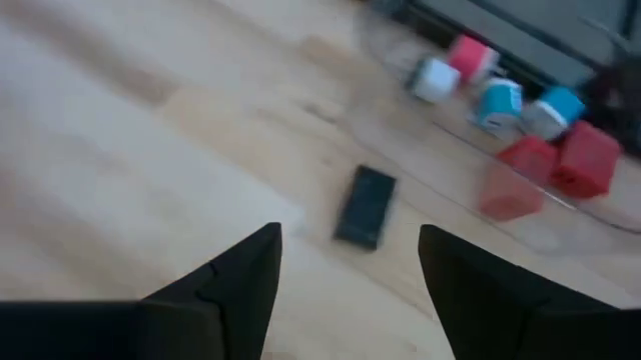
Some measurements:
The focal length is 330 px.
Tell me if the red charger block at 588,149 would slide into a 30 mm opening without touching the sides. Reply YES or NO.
NO.
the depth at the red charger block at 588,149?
The red charger block at 588,149 sits about 11.0 in away.
